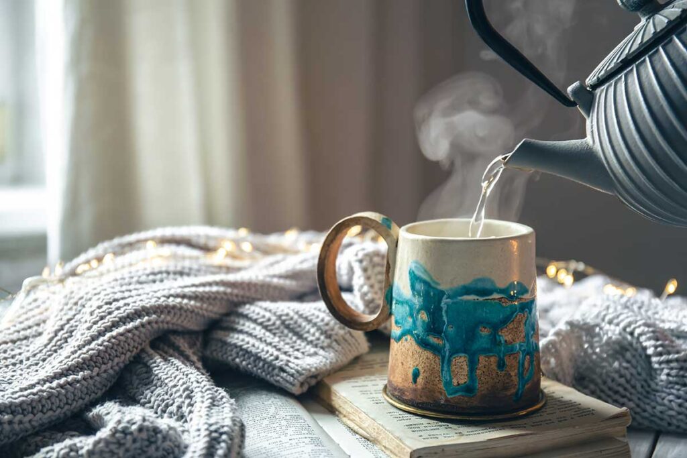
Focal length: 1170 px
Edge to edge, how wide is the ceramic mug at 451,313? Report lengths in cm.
11.7 cm
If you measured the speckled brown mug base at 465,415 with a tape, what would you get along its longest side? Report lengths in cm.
8.8 cm
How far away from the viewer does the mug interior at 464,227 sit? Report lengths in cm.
70.6 cm
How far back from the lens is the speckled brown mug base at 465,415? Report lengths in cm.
63.8 cm
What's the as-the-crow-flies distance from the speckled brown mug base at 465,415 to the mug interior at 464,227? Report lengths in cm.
12.3 cm
